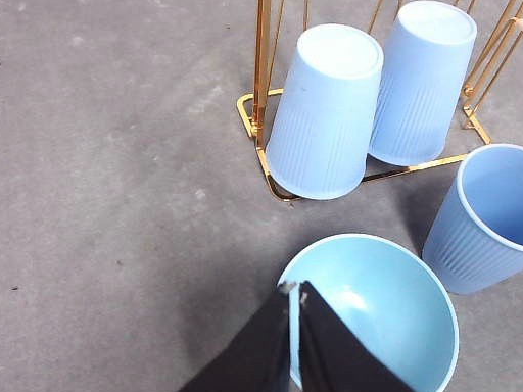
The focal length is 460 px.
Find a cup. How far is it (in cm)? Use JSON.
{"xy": [471, 252], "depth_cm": 31.4}
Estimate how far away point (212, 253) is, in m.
0.373
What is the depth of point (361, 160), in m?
0.347
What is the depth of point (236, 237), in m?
0.383
